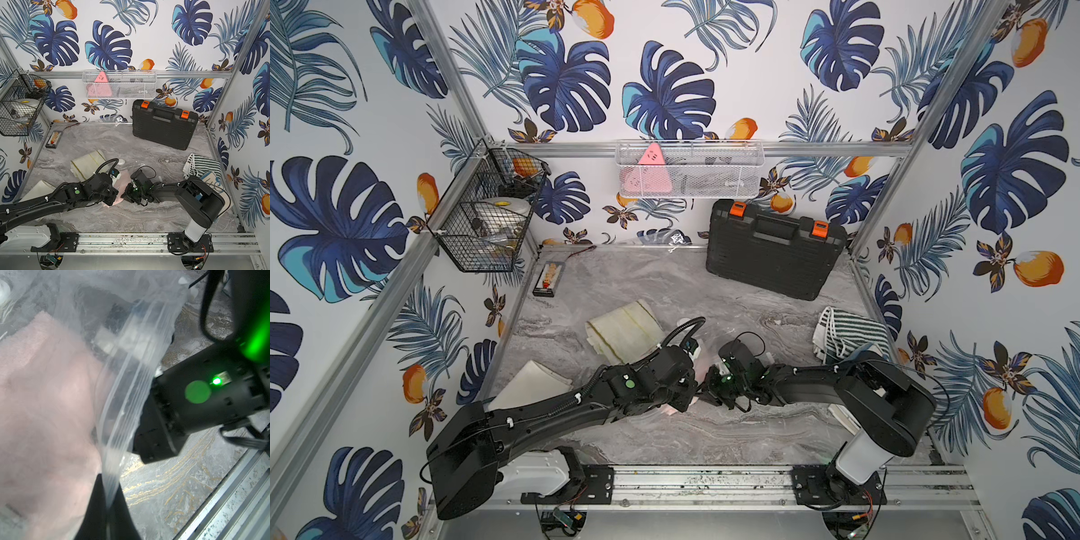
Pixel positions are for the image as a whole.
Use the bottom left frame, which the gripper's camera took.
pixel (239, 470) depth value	11 in
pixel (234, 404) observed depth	4 in
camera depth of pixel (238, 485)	10 in
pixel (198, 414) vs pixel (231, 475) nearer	pixel (198, 414)
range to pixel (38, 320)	7 in
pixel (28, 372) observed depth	6 in
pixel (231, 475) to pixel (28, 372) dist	13 in
